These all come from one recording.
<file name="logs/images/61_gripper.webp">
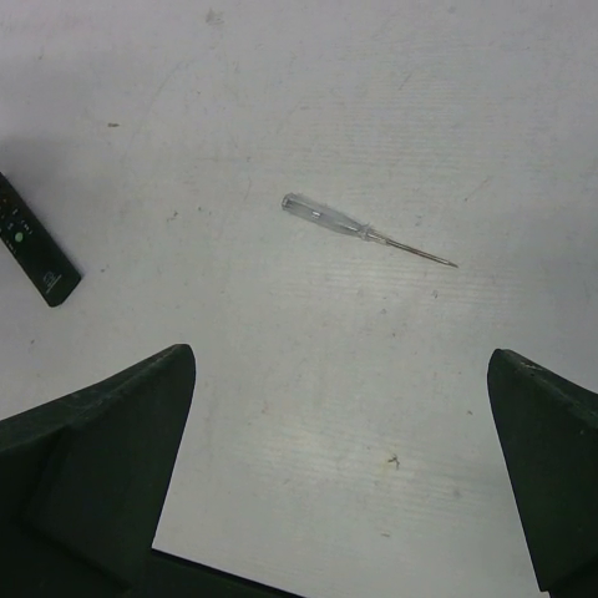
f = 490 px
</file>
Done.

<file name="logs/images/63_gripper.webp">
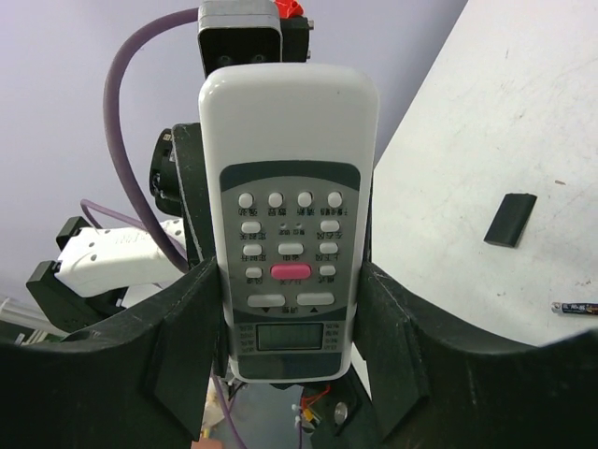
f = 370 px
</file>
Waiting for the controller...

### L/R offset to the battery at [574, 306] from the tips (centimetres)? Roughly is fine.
I'd say 24 centimeters to the right.

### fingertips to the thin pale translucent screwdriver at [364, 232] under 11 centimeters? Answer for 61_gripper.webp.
no

